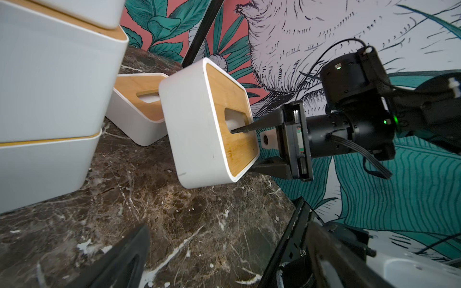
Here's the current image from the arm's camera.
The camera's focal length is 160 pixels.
Would a 0.2 m advance of the TCP along its approach vector fall short of the tipped bamboo-lidded box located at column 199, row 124?
Answer:
No
What lateral offset separates the tipped bamboo-lidded box from the gripper's fingertips?
Answer:
0.025 m left
